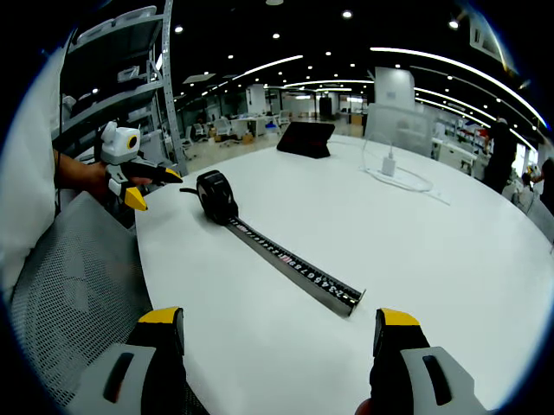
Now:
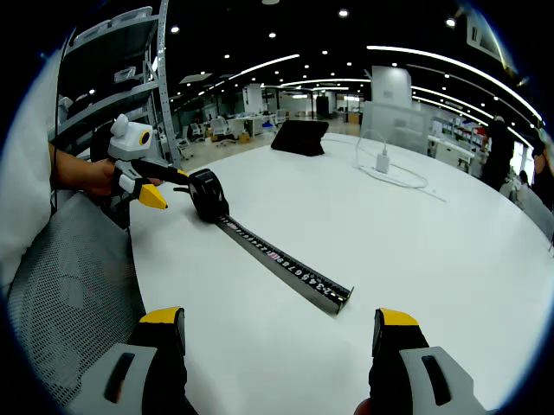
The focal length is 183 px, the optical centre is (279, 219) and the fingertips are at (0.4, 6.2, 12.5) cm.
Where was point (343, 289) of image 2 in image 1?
[354, 291]
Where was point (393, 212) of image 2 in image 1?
[399, 215]
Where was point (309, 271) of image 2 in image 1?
[321, 275]
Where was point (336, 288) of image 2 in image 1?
[347, 290]
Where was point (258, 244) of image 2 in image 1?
[269, 246]
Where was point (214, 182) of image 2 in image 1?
[223, 184]
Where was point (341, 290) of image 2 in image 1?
[353, 293]
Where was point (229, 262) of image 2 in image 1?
[240, 264]
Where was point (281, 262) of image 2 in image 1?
[294, 265]
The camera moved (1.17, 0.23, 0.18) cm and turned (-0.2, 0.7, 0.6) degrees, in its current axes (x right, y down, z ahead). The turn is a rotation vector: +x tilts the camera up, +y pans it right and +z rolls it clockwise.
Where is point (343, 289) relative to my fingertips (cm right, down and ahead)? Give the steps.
Same point in image 1: (354, 291)
Lens distortion: too large to triangulate
Depth ≈ 16.5 cm
Right of the camera ≈ 6.3 cm
Down from the camera ≈ 6.9 cm
From the fingertips = (right, down, depth) - fingertips = (6.3, 6.9, 16.5) - (0.4, 6.2, 12.5) = (5.9, 0.7, 4.0) cm
If I closed now, would that point be between the fingertips? no
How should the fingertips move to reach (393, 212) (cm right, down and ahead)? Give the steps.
Same point in image 1: (399, 215)
Lens distortion: too large to triangulate
Depth ≈ 28.3 cm
Right of the camera ≈ 20.4 cm
Down from the camera ≈ -1.4 cm
From the fingertips = (right, down, depth) - fingertips = (20.4, -1.4, 28.3) - (0.4, 6.2, 12.5) = (20.0, -7.6, 15.8) cm
If I closed now, would that point be between the fingertips? no
